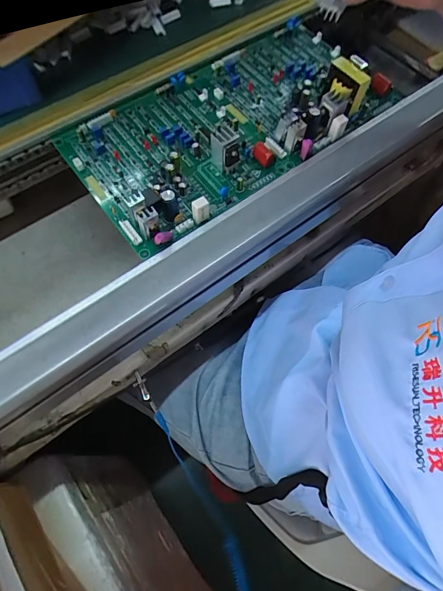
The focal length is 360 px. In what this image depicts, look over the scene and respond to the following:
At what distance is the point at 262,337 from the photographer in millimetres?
465

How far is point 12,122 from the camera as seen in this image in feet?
1.293

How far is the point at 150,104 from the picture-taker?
1.359 ft

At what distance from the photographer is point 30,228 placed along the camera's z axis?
465 mm

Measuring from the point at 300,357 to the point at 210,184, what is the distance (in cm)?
20.7

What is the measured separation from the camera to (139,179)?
0.368 meters

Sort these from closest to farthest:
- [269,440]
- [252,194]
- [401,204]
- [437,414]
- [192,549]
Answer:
[437,414] → [252,194] → [269,440] → [401,204] → [192,549]

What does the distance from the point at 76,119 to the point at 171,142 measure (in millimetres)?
117

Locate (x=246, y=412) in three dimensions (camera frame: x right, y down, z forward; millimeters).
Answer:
(31, 143, 440)

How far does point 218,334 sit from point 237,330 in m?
0.027

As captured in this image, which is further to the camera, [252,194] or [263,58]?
[263,58]

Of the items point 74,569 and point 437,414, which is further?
point 74,569

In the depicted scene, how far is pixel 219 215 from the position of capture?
13.46 inches

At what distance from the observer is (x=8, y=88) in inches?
14.77

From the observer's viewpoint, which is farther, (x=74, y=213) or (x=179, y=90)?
(x=74, y=213)

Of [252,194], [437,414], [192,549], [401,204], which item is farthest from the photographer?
[192,549]

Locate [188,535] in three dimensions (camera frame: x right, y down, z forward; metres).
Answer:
(-0.085, 0.610, 0.921)

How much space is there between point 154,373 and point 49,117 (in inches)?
12.53

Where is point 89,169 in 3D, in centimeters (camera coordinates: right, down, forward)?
(-13.6, -13.0, 37.3)

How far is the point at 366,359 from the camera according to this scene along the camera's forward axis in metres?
0.240

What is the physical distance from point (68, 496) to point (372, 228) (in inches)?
26.28

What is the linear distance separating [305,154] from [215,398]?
301 mm

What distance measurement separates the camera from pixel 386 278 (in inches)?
10.67
